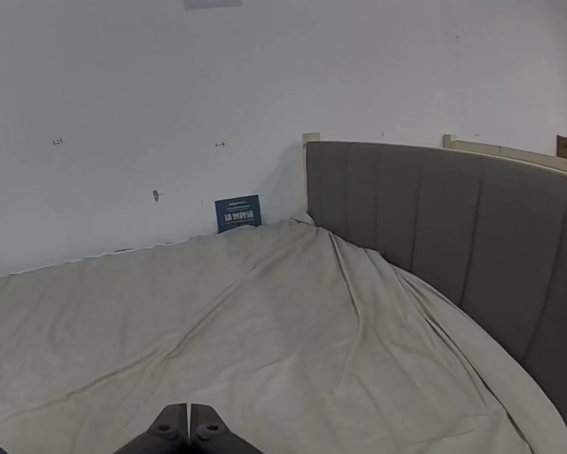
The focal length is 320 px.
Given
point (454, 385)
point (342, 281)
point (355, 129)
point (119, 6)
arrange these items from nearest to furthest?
point (454, 385), point (342, 281), point (119, 6), point (355, 129)

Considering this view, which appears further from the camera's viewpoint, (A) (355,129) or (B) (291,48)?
(A) (355,129)

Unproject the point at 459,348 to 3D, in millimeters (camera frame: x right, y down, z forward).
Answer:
(304, 182, 460)

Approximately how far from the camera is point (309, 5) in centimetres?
115.6

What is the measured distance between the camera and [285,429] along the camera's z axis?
14.04 inches

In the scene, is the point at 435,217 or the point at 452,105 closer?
the point at 435,217

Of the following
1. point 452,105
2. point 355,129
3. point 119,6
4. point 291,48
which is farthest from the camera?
point 452,105

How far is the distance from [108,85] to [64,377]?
1.012 meters

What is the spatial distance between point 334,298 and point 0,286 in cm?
105.9

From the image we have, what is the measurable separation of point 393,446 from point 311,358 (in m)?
0.195

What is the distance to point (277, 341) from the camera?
523 mm

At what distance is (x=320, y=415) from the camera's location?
37.8 cm

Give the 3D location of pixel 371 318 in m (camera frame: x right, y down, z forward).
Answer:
(0.170, 0.162, 0.568)

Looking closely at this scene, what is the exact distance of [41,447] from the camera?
265 millimetres

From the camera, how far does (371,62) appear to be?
4.277ft

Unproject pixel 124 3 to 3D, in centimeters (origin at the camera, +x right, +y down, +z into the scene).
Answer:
(-51.6, -87.5, 91.1)

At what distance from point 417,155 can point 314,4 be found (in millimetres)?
957

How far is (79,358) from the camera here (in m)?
0.453

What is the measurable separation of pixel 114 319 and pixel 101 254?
624 millimetres

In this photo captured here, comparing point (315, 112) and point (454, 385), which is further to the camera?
point (315, 112)

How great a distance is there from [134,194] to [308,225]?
2.157 ft

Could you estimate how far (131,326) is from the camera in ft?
1.852

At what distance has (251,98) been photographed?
1172 millimetres
